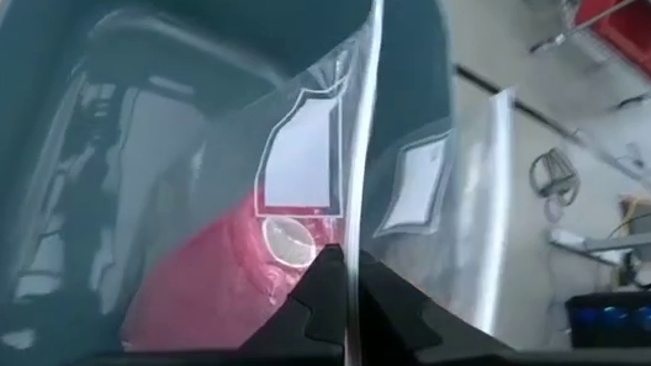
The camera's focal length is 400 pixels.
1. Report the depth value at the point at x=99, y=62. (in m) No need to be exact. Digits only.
0.22
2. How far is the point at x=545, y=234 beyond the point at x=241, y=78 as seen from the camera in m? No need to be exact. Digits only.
1.85
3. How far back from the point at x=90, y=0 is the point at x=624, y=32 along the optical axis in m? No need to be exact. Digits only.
2.20
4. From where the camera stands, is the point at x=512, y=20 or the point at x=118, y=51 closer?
point at x=118, y=51
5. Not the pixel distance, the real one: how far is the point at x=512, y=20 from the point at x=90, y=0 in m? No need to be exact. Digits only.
2.68
